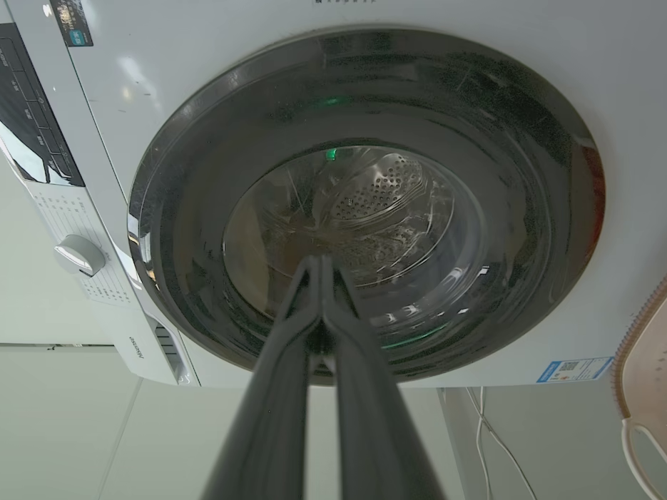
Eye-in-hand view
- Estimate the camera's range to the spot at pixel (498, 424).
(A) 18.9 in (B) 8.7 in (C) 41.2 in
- C
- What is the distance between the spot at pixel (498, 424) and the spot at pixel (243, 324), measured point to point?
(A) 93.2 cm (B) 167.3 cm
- A
